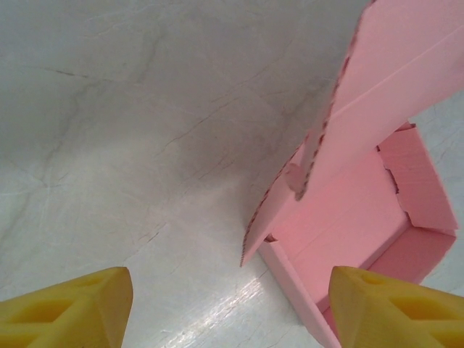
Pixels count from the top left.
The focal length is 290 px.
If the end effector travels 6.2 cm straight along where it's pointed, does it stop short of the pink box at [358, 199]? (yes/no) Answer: yes
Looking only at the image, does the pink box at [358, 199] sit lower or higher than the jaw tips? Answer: higher
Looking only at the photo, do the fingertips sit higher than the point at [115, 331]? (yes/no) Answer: yes
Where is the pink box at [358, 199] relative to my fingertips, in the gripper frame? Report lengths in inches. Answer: 4.5 in to the right, 2.3 in down, 5.8 in forward
